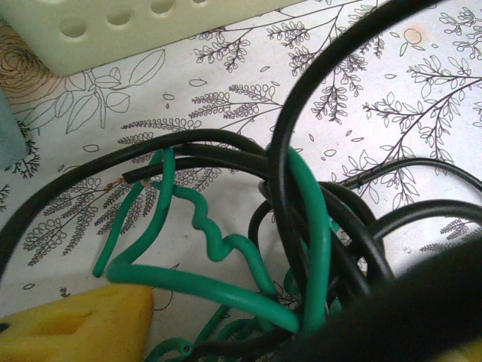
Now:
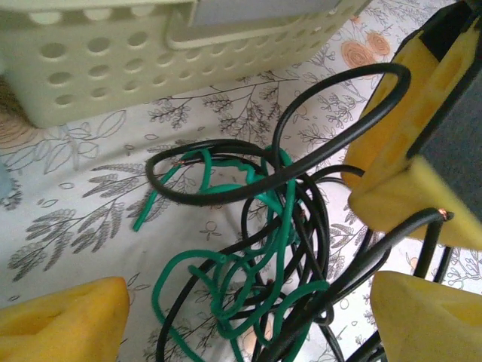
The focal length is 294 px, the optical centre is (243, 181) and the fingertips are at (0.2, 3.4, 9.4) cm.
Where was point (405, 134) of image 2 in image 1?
out of view
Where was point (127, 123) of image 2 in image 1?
[167, 66]
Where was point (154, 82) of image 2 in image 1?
[195, 0]
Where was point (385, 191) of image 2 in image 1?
out of view
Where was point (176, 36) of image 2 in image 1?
out of view
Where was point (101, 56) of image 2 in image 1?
out of view
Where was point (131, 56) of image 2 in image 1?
out of view
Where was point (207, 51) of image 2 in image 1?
out of view
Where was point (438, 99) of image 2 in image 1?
out of view
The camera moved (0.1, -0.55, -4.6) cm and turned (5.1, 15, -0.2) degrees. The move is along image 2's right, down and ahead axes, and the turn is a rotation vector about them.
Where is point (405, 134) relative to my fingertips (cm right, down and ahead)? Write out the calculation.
Match in image 1: out of view, so can't triangulate
Depth by eye ≈ 8.3 cm
Right of the camera = (x - centre x) * depth / focal length = (405 - 243) * 8.3 / 294 = 4.6 cm
Down from the camera = (y - centre y) * depth / focal length = (134 - 181) * 8.3 / 294 = -1.3 cm
Offset = (right, down, depth) - fingertips = (4.6, -1.3, 8.3) - (0.2, 3.4, 9.4) = (4.4, -4.7, -1.1) cm
Between the fingers? no
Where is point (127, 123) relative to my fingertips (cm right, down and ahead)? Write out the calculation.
Match in image 1: (167, 66)
Lens distortion: small
With the camera's turn undone = (167, 66) rotated by (-5.1, -15, 0.2) degrees = (81, 84)
Shift in x = 81 - 127 = -46 px
Pixels from centre = 81 - 243 = -162 px
Depth = (focal length * move right - pixels from centre * move ahead) / shift = (294 * 0.1 - (-162) * (-4.6)) / (-46) = (29.4 - 745.2) / (-46) = -715.8 / (-46) = 15.6 cm
Right of the camera = (x - centre x) * depth / focal length = (127 - 243) * 15.6 / 294 = -6.2 cm
Down from the camera = (y - centre y) * depth / focal length = (123 - 181) * 15.6 / 294 = -3.1 cm
Offset = (right, down, depth) - fingertips = (-6.2, -3.1, 15.6) - (0.2, 3.4, 9.4) = (-6.4, -6.5, 6.2) cm
Between the fingers? no
